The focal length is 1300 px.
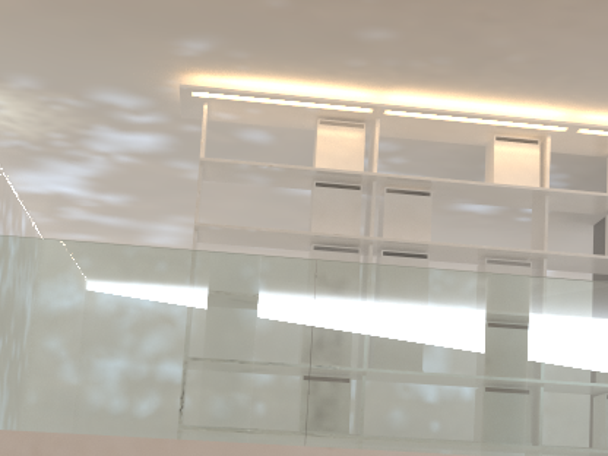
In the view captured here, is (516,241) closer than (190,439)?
No

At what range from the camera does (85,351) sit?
17.0 ft

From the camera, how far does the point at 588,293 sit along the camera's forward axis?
5.37 m

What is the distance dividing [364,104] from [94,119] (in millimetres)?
1683

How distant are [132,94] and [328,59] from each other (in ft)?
4.05

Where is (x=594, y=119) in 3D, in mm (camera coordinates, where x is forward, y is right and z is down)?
(6667, 1508, -569)

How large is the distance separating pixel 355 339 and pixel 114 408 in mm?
986

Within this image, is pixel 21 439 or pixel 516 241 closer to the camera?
pixel 21 439

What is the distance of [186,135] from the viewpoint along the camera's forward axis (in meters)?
7.50

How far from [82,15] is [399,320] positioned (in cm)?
196

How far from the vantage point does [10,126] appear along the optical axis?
758 cm

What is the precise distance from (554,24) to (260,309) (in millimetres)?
1739

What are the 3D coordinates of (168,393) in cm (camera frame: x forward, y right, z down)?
(516, -53, 65)

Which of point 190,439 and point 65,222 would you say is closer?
point 190,439

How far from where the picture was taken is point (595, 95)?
20.7 ft

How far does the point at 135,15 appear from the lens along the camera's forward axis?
19.0 feet

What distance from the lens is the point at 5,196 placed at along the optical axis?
875cm

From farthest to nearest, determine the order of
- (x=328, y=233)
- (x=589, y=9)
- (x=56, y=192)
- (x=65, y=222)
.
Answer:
(x=65, y=222), (x=56, y=192), (x=328, y=233), (x=589, y=9)

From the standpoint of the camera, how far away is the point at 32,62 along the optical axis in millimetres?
6483

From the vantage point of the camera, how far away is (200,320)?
17.2ft

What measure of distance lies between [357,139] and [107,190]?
2746mm

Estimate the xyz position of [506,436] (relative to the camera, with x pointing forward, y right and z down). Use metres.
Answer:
(5.21, 0.82, 0.85)

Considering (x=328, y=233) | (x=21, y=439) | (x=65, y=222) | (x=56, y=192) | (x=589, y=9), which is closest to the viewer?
(x=21, y=439)
